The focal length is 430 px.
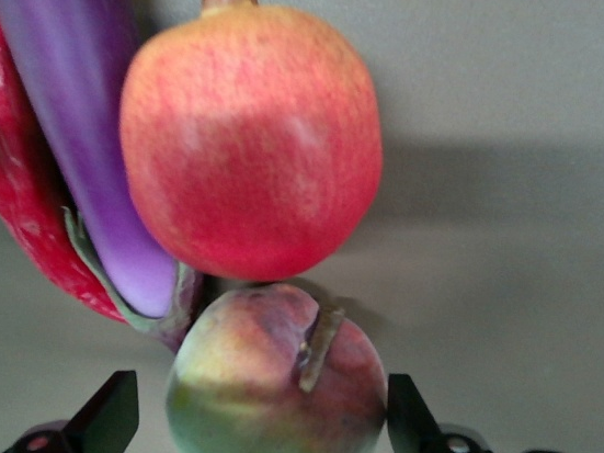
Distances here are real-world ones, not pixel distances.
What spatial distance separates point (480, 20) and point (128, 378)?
0.170m

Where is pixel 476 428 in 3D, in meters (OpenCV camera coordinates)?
(0.081, 0.093, 0.196)

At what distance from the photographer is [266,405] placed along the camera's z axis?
12.4 centimetres

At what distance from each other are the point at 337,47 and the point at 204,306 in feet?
0.400

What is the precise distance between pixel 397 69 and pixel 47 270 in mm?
156

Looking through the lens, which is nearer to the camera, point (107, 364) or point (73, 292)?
point (73, 292)

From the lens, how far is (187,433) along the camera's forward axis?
13.0 centimetres

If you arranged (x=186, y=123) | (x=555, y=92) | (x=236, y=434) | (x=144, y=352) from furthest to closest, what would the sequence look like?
1. (x=144, y=352)
2. (x=555, y=92)
3. (x=236, y=434)
4. (x=186, y=123)

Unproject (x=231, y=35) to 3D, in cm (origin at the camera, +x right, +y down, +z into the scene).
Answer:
(-1.6, -4.4, 9.7)

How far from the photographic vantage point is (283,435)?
12.2cm

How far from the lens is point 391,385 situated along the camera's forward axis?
0.454 ft

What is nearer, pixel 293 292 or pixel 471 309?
pixel 293 292

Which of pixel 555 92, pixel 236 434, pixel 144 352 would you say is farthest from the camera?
pixel 144 352

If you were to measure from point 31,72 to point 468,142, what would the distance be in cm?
14.8

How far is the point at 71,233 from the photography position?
15.9 cm

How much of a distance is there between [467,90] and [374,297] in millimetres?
88

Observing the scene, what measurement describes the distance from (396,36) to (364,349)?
0.109m

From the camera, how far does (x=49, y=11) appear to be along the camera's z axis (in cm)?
12.0

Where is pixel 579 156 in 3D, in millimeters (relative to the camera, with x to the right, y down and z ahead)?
(101, -25, 155)

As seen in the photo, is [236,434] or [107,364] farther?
[107,364]

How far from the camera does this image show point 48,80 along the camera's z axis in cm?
12.7

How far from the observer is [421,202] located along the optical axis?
0.542 ft

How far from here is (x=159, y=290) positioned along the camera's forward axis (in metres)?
0.154
